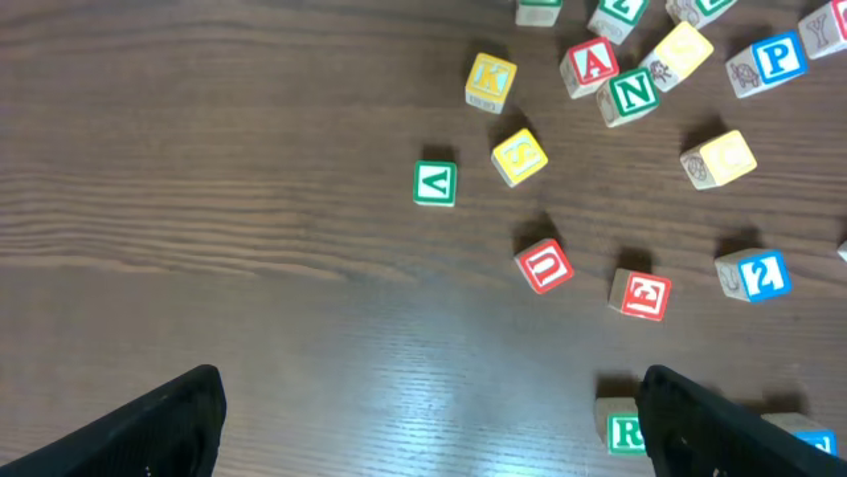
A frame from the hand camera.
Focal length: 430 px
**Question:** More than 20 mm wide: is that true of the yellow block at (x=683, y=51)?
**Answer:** yes

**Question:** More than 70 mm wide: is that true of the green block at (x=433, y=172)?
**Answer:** no

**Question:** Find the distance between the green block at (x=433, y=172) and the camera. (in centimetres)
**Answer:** approximately 31.7 cm

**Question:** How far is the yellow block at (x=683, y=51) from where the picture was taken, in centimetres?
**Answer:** approximately 30.0 cm

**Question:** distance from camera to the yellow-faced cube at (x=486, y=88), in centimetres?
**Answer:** approximately 31.4 cm

